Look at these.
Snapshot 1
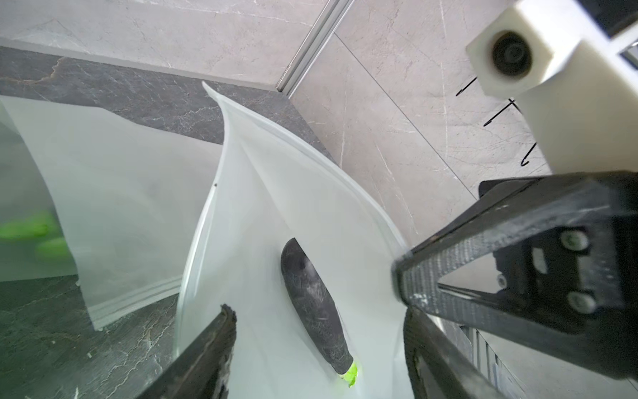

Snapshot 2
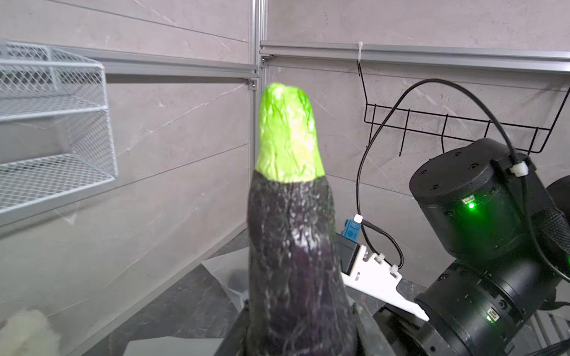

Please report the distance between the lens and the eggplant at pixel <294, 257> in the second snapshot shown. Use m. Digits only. 0.060
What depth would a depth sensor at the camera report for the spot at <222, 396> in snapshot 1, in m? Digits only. 0.091
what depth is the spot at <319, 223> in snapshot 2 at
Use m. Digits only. 0.063
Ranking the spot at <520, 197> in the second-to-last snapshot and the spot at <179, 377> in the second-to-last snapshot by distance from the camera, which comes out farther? spot at <520, 197> in the second-to-last snapshot
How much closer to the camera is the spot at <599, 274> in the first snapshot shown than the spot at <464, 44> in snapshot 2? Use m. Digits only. 0.386
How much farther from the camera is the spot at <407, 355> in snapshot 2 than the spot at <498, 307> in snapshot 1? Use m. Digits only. 0.069
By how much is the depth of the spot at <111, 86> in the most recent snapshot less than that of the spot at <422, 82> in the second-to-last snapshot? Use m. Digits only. 0.099
